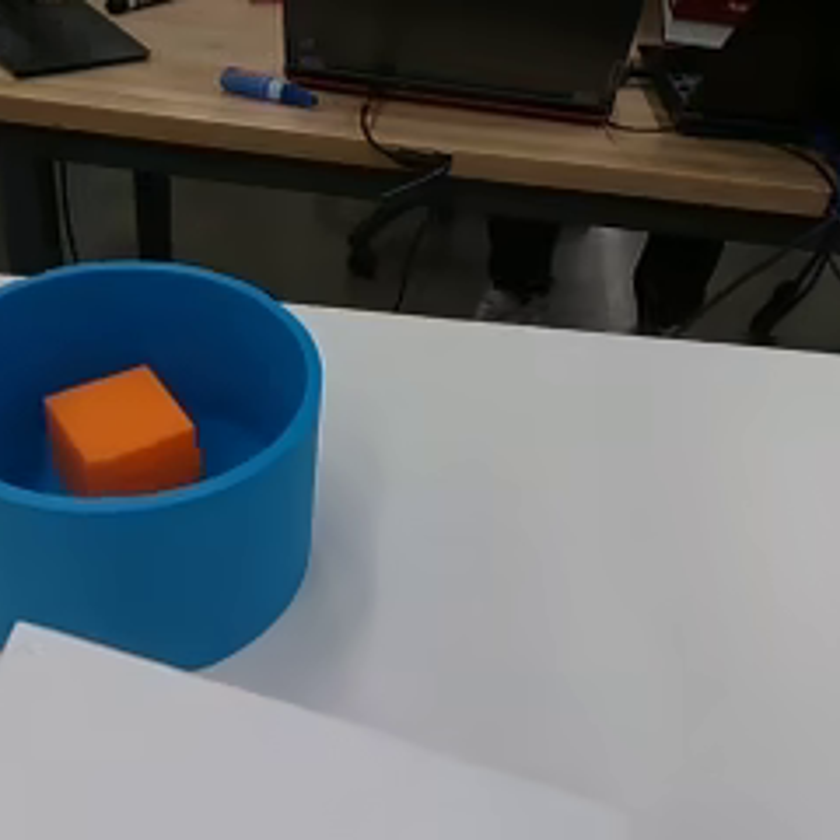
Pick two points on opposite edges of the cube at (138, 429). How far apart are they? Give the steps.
True span ~ 6.2 cm
Edges: (54, 447), (191, 419)
Span in the image = sqrt((191 - 54)**2 + (447 - 419)**2) = 140 px
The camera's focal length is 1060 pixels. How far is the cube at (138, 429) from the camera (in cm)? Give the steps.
Distance from the camera = focal length * true span / span in the image = 1060 * 6.2 / 140 = 46.9 cm
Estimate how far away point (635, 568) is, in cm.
50.8
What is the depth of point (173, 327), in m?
0.513
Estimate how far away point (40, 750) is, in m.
0.254
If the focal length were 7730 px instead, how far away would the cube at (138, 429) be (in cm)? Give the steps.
Distance from the camera = focal length * true span / span in the image = 7730 * 6.2 / 140 = 342.3 cm
